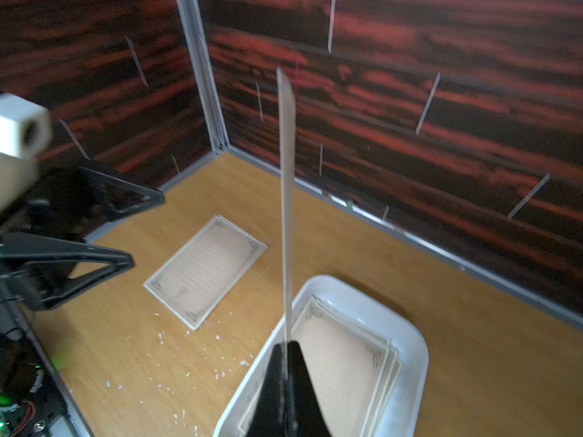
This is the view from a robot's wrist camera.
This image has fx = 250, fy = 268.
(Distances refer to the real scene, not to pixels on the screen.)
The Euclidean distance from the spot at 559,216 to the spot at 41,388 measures 39 in.
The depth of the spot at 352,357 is 19 in.
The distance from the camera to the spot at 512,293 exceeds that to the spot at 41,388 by 6 in.
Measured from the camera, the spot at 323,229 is 28 in away.
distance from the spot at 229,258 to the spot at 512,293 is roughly 26 in
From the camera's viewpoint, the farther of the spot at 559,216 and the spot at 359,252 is the spot at 359,252.
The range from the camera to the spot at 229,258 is 25 in.
